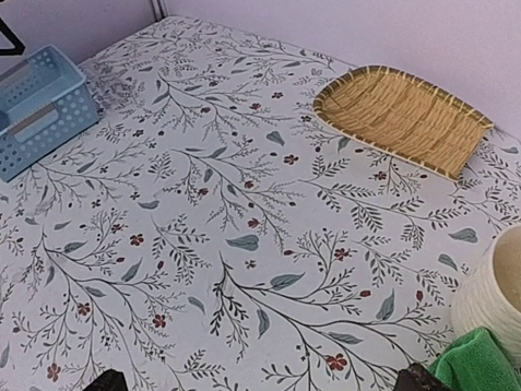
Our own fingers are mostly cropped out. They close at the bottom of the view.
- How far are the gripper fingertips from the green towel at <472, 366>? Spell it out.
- twenty centimetres
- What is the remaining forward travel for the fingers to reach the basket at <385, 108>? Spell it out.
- forty-one centimetres
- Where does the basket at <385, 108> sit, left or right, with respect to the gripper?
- right
